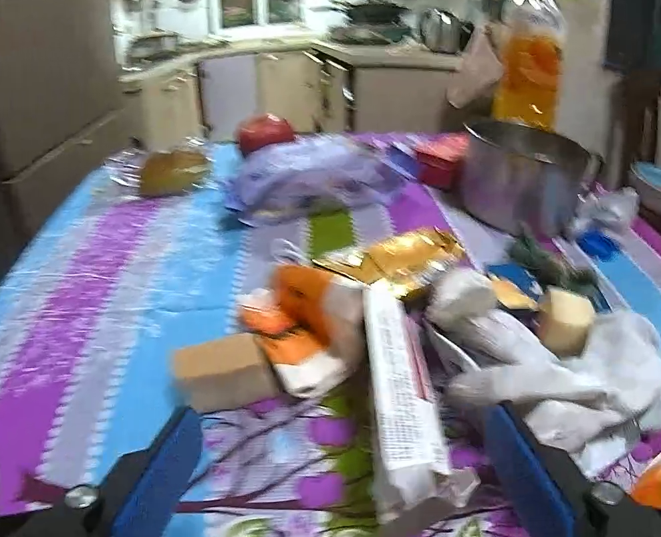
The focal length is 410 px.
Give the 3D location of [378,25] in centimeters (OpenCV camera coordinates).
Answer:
(23.8, -129.3, 188.4)

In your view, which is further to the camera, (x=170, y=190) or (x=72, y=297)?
(x=170, y=190)

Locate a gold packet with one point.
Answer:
(403, 255)

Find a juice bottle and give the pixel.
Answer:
(533,65)

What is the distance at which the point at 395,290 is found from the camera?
25.7cm

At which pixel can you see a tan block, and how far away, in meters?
(222, 372), 0.210 meters

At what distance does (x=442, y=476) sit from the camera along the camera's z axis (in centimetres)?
13.7

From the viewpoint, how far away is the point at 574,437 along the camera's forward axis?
0.450 feet

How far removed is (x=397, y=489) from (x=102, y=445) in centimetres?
17.5

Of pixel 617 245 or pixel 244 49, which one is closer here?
pixel 617 245

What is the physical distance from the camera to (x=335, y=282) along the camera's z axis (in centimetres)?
24.5

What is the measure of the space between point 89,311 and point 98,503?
0.922ft

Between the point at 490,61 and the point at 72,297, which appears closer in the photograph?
the point at 72,297

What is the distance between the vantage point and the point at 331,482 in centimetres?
18.6

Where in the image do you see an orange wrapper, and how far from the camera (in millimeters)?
[306, 305], 262 millimeters

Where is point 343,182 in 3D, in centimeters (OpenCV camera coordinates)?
(1.2, -8.5, 39.8)

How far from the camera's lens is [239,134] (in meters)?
0.50

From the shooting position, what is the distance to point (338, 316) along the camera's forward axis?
9.50 inches

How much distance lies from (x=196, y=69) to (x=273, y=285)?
273.3cm

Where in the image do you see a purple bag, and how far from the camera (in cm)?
[316,178], 38.9 cm

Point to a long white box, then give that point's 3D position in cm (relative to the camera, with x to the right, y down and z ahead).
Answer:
(403,399), at (3.1, 5.5, 16.6)

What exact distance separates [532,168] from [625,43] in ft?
5.33

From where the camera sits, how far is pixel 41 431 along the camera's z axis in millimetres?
203
